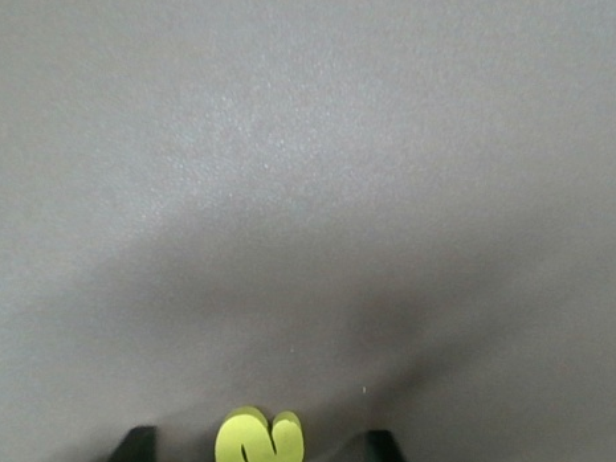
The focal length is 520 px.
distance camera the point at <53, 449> 0.144 meters
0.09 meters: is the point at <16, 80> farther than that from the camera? yep
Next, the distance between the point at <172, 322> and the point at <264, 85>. 0.072 meters
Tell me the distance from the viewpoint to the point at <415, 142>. 0.146 meters
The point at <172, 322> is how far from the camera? 0.145 meters
